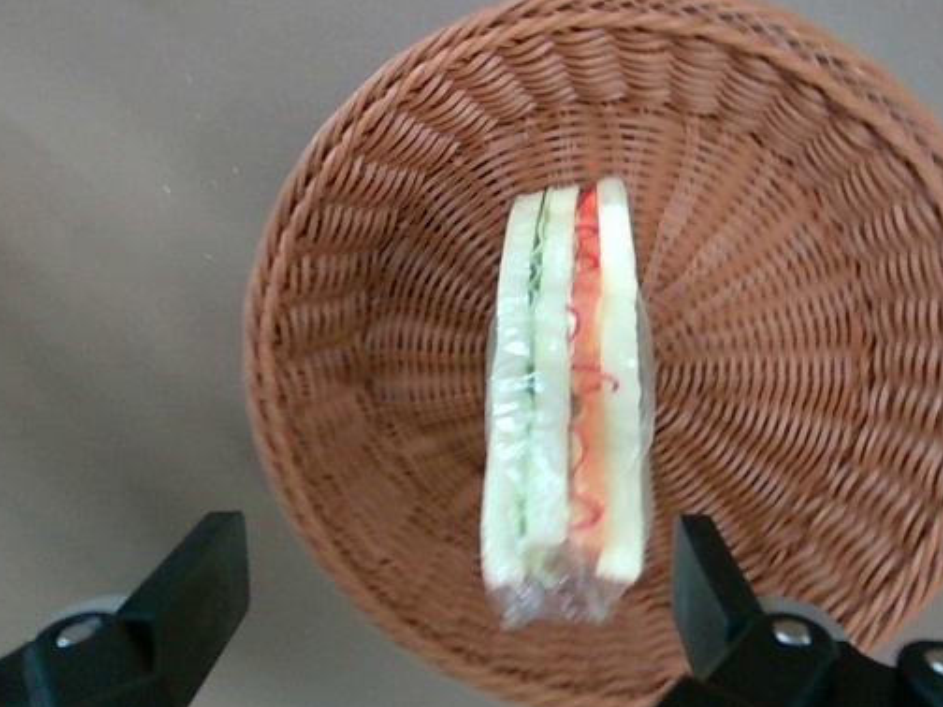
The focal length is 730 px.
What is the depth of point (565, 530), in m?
0.21
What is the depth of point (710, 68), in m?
0.27
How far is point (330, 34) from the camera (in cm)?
31.9
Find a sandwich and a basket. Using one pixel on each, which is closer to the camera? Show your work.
Sandwich: at (567, 416), depth ≈ 23.4 cm
Basket: at (386, 152), depth ≈ 28.4 cm
Compare the depths: 23.4 < 28.4
Closer to the camera: sandwich
